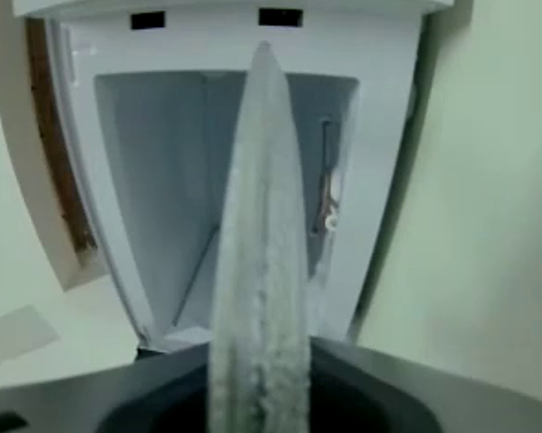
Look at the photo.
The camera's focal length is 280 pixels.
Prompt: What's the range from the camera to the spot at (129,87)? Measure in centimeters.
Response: About 19.5 centimeters from the camera.

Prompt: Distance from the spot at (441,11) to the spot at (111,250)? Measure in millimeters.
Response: That's roughly 309 millimeters.

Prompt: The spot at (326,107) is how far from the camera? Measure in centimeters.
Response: Estimated at 34.4 centimeters.

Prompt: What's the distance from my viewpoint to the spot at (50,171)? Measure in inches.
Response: I'd estimate 22.1 inches.

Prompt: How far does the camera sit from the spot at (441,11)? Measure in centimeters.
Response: The spot at (441,11) sits about 12.5 centimeters away.

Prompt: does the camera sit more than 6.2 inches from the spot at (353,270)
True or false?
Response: True

